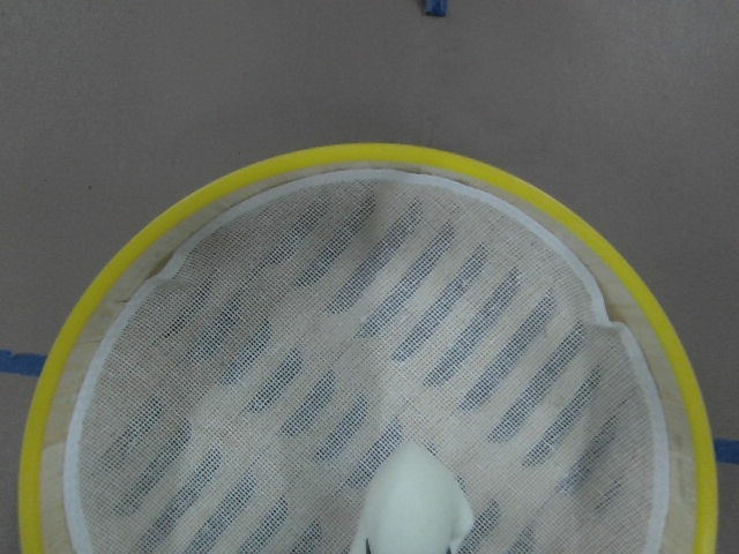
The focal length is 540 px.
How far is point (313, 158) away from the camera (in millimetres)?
176

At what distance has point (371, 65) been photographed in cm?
23.9

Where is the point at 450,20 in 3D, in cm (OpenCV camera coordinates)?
(3.6, -11.6, 23.9)

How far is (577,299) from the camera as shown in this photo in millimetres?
197

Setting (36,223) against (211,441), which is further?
(36,223)

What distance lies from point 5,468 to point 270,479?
122mm

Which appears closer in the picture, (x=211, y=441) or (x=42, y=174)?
(x=211, y=441)

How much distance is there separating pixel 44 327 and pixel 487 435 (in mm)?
194

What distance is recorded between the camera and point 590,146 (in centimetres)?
23.5

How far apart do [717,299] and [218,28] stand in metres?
0.249

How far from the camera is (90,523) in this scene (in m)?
0.189

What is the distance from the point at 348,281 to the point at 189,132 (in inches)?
4.00

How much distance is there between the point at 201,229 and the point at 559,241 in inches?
4.97

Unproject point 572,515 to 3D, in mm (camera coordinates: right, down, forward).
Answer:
(75, 88, 200)

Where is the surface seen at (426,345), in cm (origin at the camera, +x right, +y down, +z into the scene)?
(2.2, 2.5, 20.8)

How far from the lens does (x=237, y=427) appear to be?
0.206m

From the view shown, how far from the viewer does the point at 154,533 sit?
20.0 cm

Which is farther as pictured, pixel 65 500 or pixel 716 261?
pixel 716 261

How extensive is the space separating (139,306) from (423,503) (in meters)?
0.120

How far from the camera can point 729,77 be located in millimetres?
236

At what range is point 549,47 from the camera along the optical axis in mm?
238
